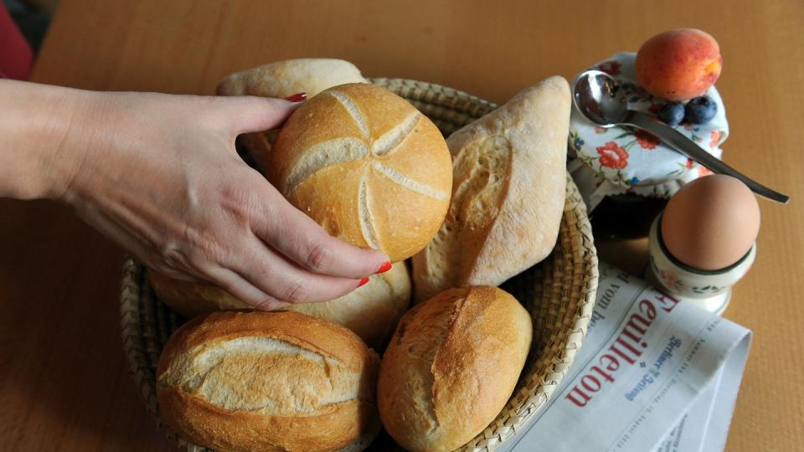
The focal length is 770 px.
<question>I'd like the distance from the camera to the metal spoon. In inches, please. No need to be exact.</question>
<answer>15 inches</answer>
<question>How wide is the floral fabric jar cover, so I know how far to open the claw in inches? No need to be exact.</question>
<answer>3 inches</answer>
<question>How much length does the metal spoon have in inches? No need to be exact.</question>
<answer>5 inches</answer>
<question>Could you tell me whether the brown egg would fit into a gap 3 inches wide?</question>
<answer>yes</answer>
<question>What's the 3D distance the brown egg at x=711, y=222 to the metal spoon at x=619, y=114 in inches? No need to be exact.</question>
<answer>3 inches</answer>
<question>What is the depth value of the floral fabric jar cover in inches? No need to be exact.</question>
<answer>15 inches</answer>
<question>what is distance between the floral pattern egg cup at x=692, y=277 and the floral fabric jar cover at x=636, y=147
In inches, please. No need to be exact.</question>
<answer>3 inches</answer>
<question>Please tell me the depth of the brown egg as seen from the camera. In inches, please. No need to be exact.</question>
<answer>13 inches</answer>
